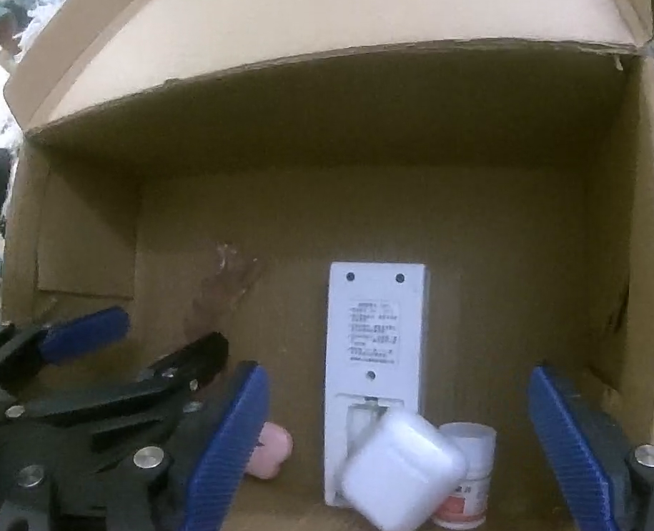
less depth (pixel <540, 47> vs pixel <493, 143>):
pixel <540, 47>
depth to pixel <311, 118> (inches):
7
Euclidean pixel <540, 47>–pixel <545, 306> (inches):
5
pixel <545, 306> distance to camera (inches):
7
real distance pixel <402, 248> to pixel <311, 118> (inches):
3
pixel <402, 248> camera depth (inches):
8
